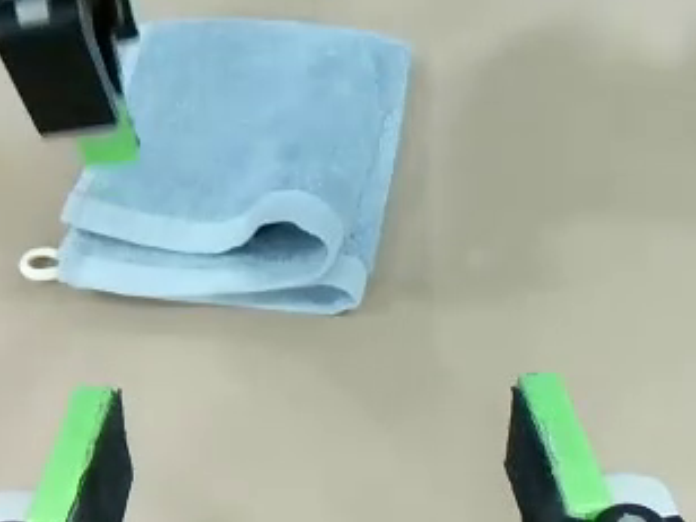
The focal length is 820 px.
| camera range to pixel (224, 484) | 37.4 cm |
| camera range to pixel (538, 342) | 39.6 cm |
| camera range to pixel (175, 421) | 39.0 cm |
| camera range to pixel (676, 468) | 35.9 cm |
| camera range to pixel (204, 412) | 39.1 cm |
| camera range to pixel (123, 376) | 40.3 cm |
